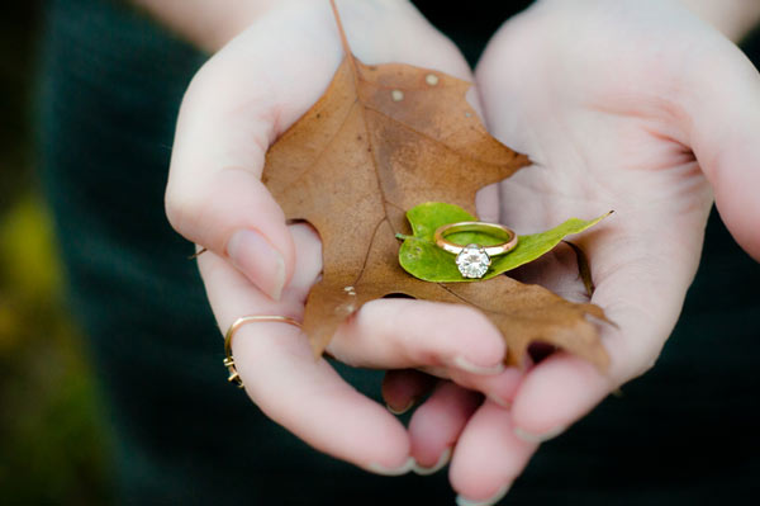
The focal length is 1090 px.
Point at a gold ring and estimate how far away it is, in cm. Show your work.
Position in the image: (474, 251)
Edges: (436, 245), (516, 245)
Size in pixels = 516 - 436 = 80 px
Real size: about 2.0 cm
Distance = focal length * real size / size in pixels = 1090 * 2.0 / 80 = 27.2 cm
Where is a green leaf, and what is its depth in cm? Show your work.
Position in the image: (445, 263)
Edges: (402, 245), (609, 212)
Size in pixels = sqrt((609 - 402)^2 + (245 - 212)^2) = 210 px
Real size: about 5.3 cm
Distance = focal length * real size / size in pixels = 1090 * 5.3 / 210 = 27.5 cm
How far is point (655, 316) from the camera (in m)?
0.246
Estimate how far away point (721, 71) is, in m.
0.270
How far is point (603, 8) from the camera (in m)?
0.320
